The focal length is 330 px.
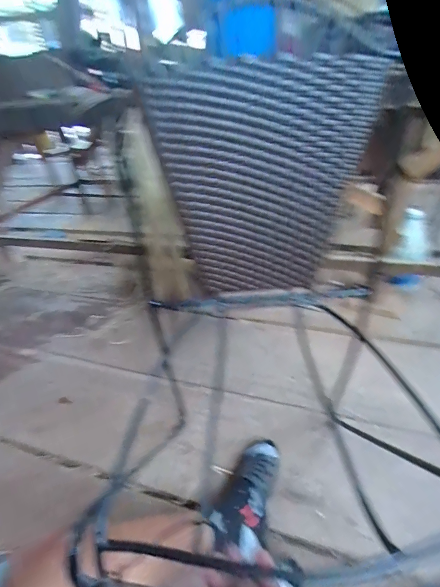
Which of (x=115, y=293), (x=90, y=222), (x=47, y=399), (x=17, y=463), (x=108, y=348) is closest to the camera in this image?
(x=17, y=463)

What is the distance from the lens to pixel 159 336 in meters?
1.158

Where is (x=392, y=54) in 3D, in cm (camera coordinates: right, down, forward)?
(23.9, -33.1, 45.6)

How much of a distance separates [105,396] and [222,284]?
2.091ft

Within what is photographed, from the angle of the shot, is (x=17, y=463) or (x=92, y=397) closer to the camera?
(x=17, y=463)

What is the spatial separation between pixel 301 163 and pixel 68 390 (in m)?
0.941

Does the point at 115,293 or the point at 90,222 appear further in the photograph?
the point at 90,222

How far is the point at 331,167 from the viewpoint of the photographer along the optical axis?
50.5cm

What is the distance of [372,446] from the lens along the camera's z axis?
0.758 meters

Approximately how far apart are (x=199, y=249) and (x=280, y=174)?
0.174 m

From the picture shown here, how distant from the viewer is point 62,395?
101.7 cm

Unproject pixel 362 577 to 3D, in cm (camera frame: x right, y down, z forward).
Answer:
(12.6, 25.1, 29.0)

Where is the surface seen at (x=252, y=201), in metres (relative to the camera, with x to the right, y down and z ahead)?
(0.051, -0.146, 0.520)

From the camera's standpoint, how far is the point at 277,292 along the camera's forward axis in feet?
1.996

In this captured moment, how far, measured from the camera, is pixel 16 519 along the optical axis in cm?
78.8

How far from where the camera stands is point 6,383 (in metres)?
1.044

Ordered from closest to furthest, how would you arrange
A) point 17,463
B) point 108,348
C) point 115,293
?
point 17,463 → point 108,348 → point 115,293

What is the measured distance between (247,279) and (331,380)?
0.460 m

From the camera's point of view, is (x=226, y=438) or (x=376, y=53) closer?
(x=376, y=53)

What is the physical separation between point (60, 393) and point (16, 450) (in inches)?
7.17

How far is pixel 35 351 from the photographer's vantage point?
121.5 centimetres

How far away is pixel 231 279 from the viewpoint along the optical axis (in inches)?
23.41

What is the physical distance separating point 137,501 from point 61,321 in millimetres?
799
